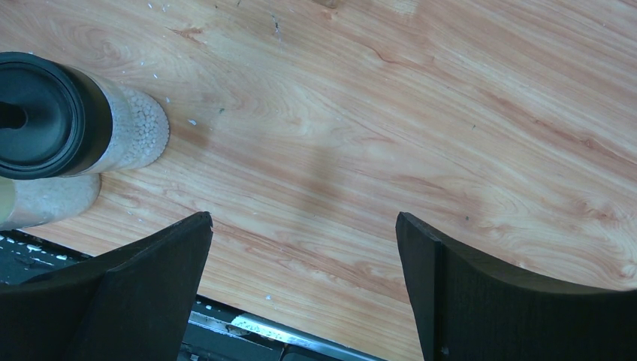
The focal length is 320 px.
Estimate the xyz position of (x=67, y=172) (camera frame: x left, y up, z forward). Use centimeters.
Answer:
(12.9, 0.3, 16.5)

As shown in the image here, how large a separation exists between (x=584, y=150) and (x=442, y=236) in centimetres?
27.5

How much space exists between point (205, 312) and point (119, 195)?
0.407 ft

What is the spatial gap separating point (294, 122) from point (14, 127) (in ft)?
0.573

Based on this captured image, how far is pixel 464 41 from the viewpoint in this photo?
275 millimetres

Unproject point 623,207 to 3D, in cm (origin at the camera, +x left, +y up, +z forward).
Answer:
(-28.9, -2.8, 30.0)

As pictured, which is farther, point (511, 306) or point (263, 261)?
point (263, 261)

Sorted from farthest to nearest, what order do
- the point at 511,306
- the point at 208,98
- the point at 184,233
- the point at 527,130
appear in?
1. the point at 527,130
2. the point at 208,98
3. the point at 184,233
4. the point at 511,306

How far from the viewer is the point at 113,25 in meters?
0.254

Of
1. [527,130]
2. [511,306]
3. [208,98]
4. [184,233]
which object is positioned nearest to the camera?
[511,306]

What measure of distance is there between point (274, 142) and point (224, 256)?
4.20 inches

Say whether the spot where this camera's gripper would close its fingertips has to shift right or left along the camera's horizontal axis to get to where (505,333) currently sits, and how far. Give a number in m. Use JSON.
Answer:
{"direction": "right", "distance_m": 0.044}

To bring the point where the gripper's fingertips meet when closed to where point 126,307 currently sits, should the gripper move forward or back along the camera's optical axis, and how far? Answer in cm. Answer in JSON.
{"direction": "back", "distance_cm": 6.5}

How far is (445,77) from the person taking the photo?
0.277m

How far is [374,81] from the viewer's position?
273mm

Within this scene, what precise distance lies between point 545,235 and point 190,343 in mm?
339

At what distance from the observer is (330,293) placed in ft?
0.946

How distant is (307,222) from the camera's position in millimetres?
280

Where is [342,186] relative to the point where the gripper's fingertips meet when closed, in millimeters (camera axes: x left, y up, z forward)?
(-30, 12, 130)

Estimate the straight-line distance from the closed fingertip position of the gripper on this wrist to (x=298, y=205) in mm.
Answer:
130

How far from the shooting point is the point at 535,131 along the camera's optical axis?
0.287 meters

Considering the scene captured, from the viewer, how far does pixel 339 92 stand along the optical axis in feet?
0.891

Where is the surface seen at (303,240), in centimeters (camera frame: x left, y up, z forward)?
(1.0, -5.4, 28.2)

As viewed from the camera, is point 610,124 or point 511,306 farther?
point 610,124

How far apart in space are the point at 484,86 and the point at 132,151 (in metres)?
0.284

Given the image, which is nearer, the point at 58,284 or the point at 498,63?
the point at 58,284

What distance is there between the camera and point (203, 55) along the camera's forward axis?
26.1 centimetres
